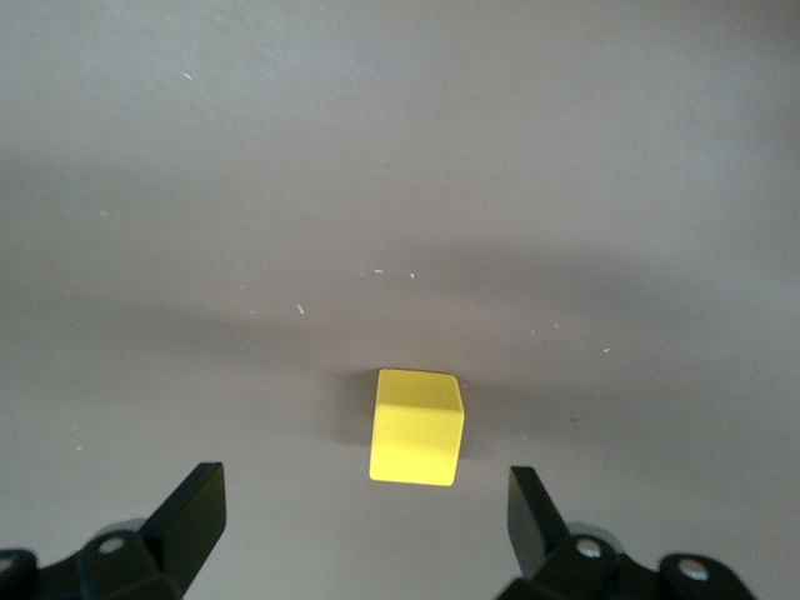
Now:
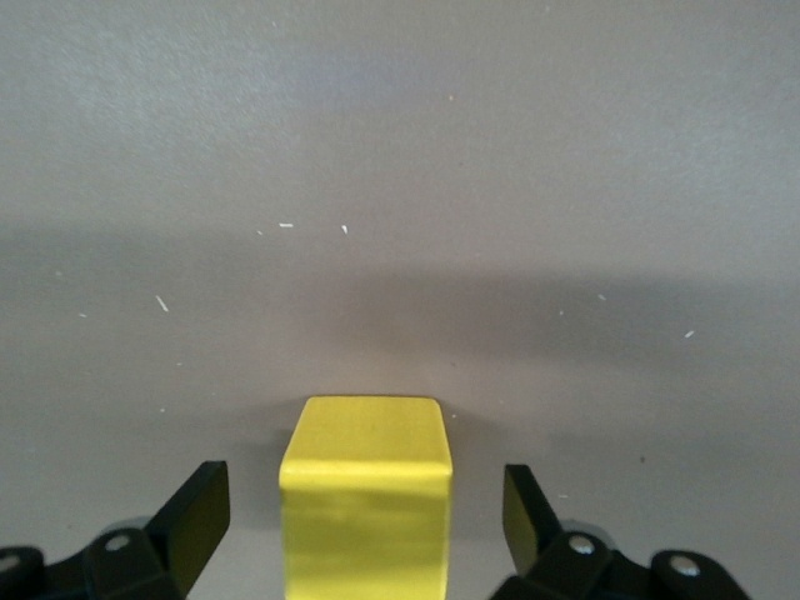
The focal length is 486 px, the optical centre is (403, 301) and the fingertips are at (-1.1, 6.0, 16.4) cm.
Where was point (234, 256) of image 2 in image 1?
[346, 285]
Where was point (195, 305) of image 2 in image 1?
[319, 311]
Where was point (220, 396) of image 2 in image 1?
[328, 365]
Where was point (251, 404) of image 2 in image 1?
[346, 371]
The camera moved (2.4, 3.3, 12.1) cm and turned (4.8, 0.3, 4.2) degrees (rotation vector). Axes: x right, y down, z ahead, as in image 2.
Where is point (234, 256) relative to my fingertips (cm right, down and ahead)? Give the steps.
Match in image 1: (346, 285)
Lens distortion: small
With the camera's turn undone = (346, 285) rotated by (-4.8, -0.3, -4.2) degrees = (344, 330)
Parallax in x = 344 - 234 = 110 px
Pixels from centre = 344 - 403 = -59 px
Depth = (focal length * move right - pixels from centre * move ahead) / parallax = (486 * 2.4 - (-59) * 12.1) / 110 = (1166.4 - (-713.9)) / 110 = 1880.3 / 110 = 17.1 cm
Right of the camera = (x - centre x) * depth / focal length = (234 - 403) * 17.1 / 486 = -5.9 cm
Down from the camera = (y - centre y) * depth / focal length = (256 - 301) * 17.1 / 486 = -1.6 cm
Offset = (right, down, depth) - fingertips = (-5.9, -1.6, 17.1) - (-1.1, 6.0, 16.4) = (-4.8, -7.6, 0.7) cm
Between the fingers? no
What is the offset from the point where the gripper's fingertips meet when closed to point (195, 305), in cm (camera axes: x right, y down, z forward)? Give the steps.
Match in image 1: (319, 311)
Lens distortion: small
With the camera's turn undone = (319, 311) rotated by (-4.8, -0.3, -4.2) degrees = (318, 358)
Parallax in x = 318 - 195 = 123 px
Pixels from centre = 318 - 403 = -85 px
Depth = (focal length * move right - pixels from centre * move ahead) / parallax = (486 * 2.4 - (-85) * 12.1) / 123 = (1166.4 - (-1028.5)) / 123 = 2194.9 / 123 = 17.8 cm
Right of the camera = (x - centre x) * depth / focal length = (195 - 403) * 17.8 / 486 = -7.6 cm
Down from the camera = (y - centre y) * depth / focal length = (305 - 301) * 17.8 / 486 = 0.1 cm
Offset = (right, down, depth) - fingertips = (-7.6, 0.1, 17.8) - (-1.1, 6.0, 16.4) = (-6.5, -5.9, 1.4) cm
Between the fingers? no
